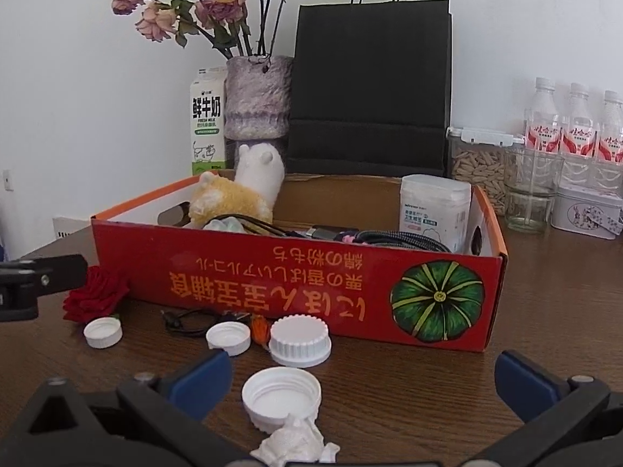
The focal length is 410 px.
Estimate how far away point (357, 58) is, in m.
0.569
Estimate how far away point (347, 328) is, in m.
0.271
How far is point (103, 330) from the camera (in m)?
0.244
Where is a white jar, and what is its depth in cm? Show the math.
Pixel: (434, 204)
Endpoints: (401, 208), (468, 217)
Span in pixels = sqrt((468 - 401)^2 + (217 - 208)^2) = 68 px
Physical span ≈ 6.4 cm
Depth = focal length * physical span / span in pixels = 410 * 6.4 / 68 = 38.6 cm
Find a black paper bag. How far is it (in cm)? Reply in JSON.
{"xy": [371, 76], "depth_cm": 57.0}
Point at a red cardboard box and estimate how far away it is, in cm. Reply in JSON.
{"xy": [416, 297], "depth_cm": 25.1}
